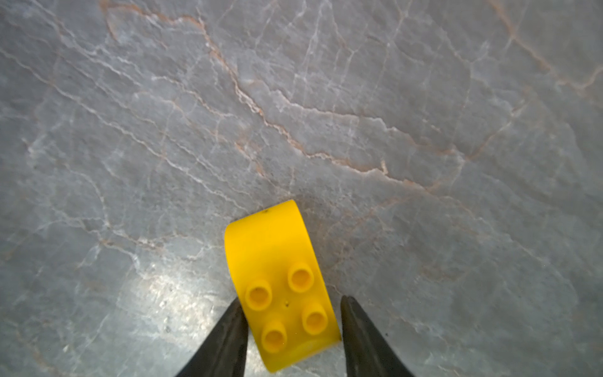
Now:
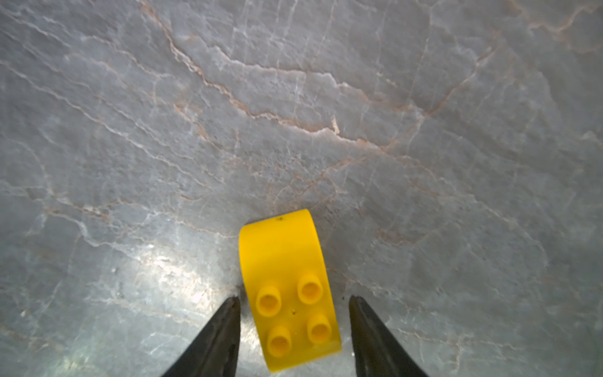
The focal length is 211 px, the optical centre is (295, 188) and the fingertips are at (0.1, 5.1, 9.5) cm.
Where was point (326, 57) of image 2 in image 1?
[377, 103]
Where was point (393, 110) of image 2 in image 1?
[437, 154]
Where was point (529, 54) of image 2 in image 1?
[557, 107]
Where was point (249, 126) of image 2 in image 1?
[305, 164]
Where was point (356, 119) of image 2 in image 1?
[403, 161]
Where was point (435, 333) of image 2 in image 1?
[473, 370]
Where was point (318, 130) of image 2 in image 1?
[368, 170]
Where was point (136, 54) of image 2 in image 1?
[202, 95]
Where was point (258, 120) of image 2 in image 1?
[313, 159]
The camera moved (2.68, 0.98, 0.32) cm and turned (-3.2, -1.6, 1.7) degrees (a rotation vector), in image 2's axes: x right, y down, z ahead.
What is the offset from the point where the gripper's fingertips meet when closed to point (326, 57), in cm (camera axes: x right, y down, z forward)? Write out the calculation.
Match in image 1: (377, 103)
Lens distortion: small
Corrected for the turn = (377, 103) rotated by (3.2, 1.6, -1.7) degrees = (383, 85)
Disparity in x = 383 − 326 = 57 px
Pixels from centre = 383 − 295 = 88 px
Depth = (focal length × move right − pixels from centre × move ahead) ÷ disparity = (211 × 2.68 − 88 × 0.32) ÷ 57 = (565.48 − 28.16) ÷ 57 = 537.32 ÷ 57 = 9.4 cm
Right of the camera ≈ 1.4 cm
Down from the camera ≈ -5.5 cm
Offset = (right, down, depth) − fingertips = (1.4, -5.5, 9.4) − (0.1, 5.1, 9.5) = (1.3, -10.6, -0.1) cm
Between the fingers? no
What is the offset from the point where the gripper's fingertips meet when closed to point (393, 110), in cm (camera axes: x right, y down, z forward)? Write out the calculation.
Match in image 1: (437, 154)
Lens distortion: small
Corrected for the turn = (437, 154) rotated by (3.2, 1.6, -1.7) degrees = (446, 137)
Disparity in x = 446 − 393 = 53 px
Pixels from centre = 446 − 295 = 151 px
Depth = (focal length × move right − pixels from centre × move ahead) ÷ disparity = (211 × 2.68 − 151 × 0.32) ÷ 53 = (565.48 − 48.32) ÷ 53 = 517.16 ÷ 53 = 9.8 cm
Right of the camera ≈ 4.5 cm
Down from the camera ≈ -3.3 cm
Offset = (right, down, depth) − fingertips = (4.5, -3.3, 9.8) − (0.1, 5.1, 9.5) = (4.4, -8.4, 0.3) cm
Between the fingers? no
